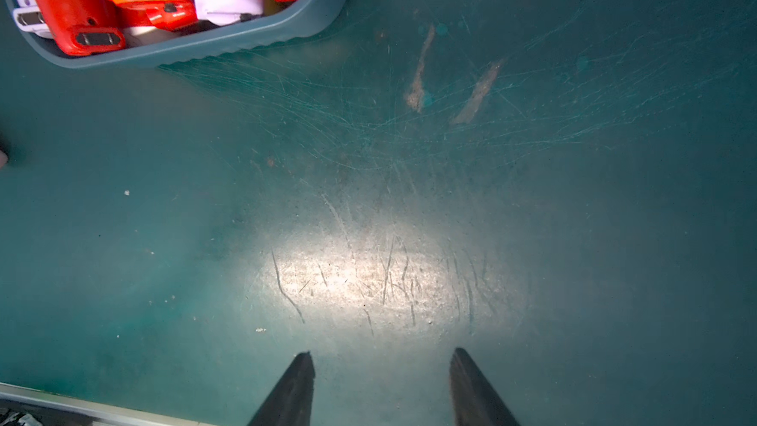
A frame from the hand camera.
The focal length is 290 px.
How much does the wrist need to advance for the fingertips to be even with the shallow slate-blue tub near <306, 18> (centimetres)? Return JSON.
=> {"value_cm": 14.5}
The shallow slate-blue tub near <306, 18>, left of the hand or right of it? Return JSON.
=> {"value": "left"}
